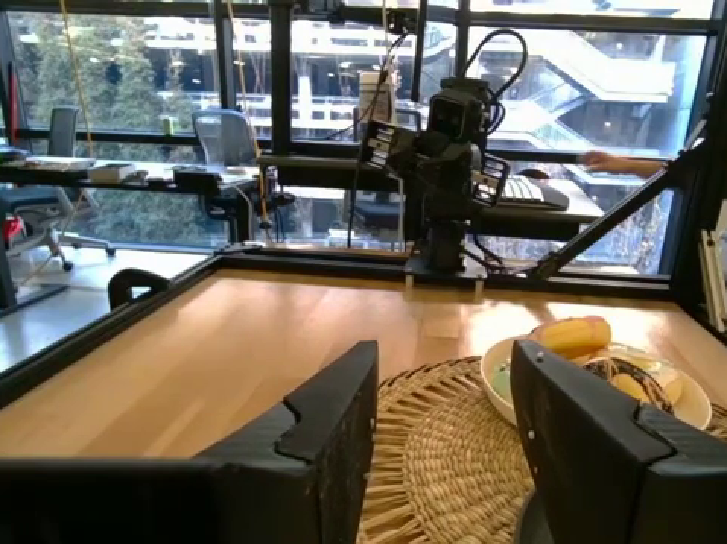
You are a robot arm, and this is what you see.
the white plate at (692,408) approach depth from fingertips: 25.3 centimeters
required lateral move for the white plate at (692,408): Right
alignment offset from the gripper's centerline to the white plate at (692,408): 23.0 centimeters right, 18.7 centimeters down
